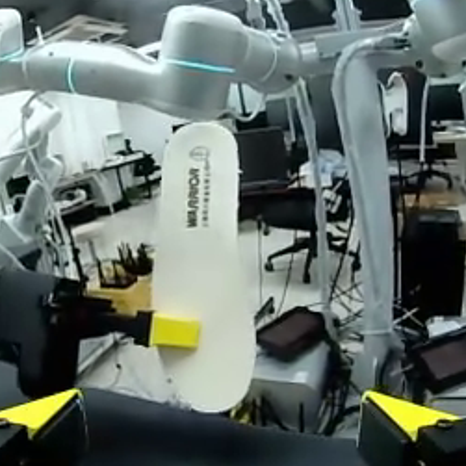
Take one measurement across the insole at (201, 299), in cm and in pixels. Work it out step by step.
Actual span ≈ 24.6 cm
Opposite edges: (184, 126), (213, 410)
Span in pixels = sqrt((213 - 184)^2 + (410 - 126)^2) = 285 px
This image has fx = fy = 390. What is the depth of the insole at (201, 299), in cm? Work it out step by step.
Distance = focal length * actual span / span in pixels = 390 * 24.6 / 285 = 33.7 cm
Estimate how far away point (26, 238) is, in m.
1.794
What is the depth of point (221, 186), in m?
0.325
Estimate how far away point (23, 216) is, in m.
1.798
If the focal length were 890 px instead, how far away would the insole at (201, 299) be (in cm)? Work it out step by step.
Distance = focal length * actual span / span in pixels = 890 * 24.6 / 285 = 76.8 cm
